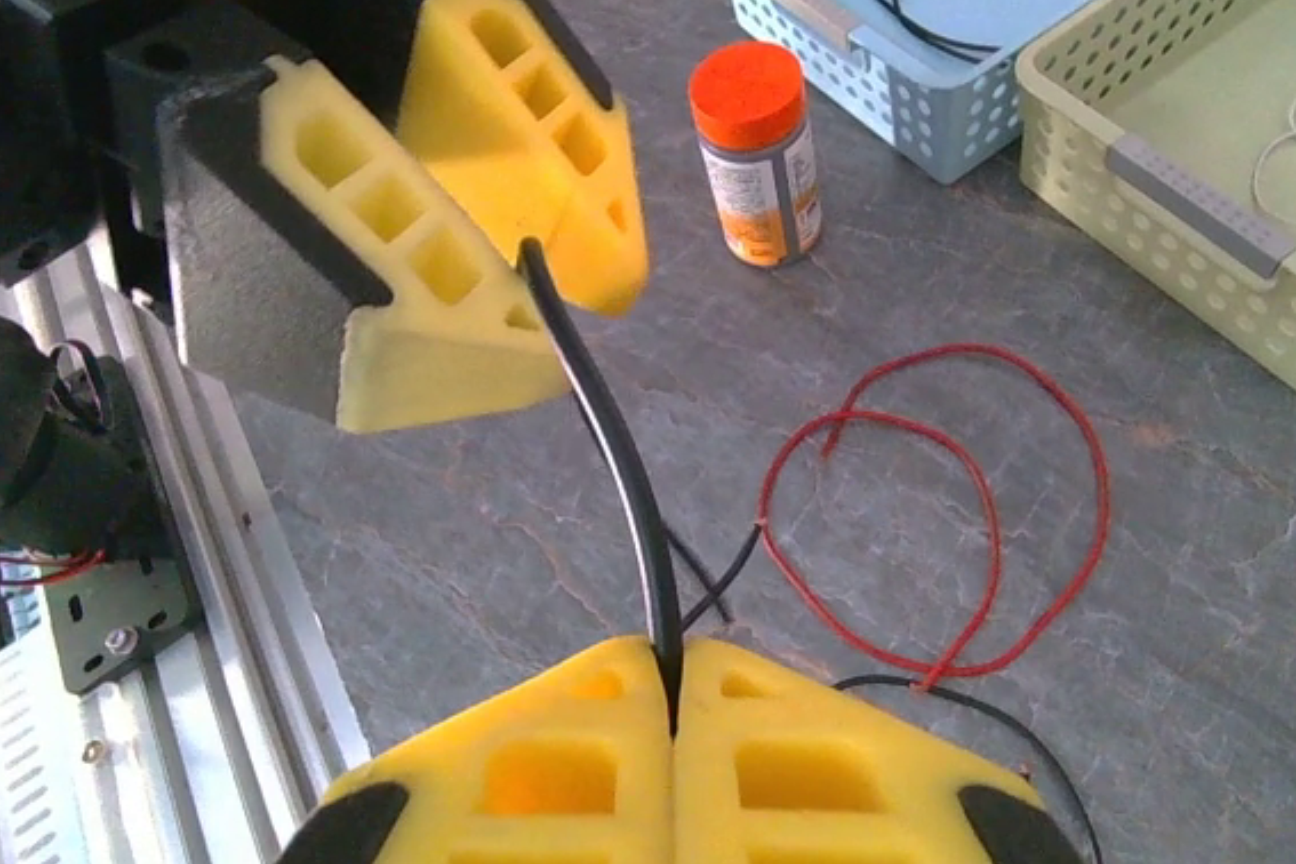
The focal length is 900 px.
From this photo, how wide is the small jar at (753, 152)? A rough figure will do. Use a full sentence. The small jar at (753, 152) is roughly 0.05 metres across.
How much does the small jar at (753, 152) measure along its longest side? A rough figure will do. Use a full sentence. The maximum extent of the small jar at (753, 152) is roughly 0.11 metres.
